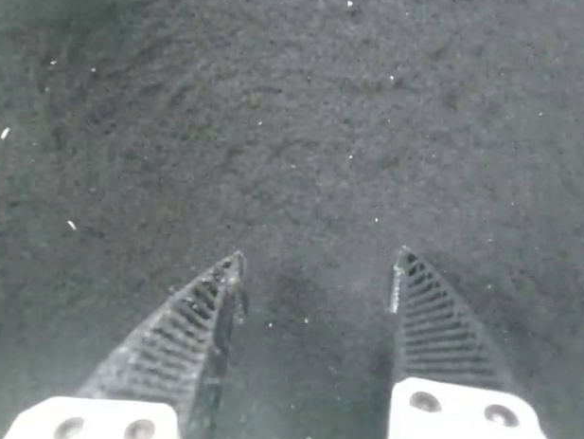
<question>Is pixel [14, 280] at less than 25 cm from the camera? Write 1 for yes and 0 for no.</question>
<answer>1</answer>
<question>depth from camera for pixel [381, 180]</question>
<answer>Approximately 15.2 cm</answer>
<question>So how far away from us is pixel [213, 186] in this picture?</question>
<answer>Approximately 14.7 cm</answer>
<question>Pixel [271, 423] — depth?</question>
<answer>Approximately 14.0 cm</answer>
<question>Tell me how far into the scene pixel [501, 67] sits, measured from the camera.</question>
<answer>Approximately 16.0 cm</answer>
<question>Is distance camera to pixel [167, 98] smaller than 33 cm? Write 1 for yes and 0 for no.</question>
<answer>1</answer>
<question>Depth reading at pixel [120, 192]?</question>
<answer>Approximately 14.4 cm</answer>
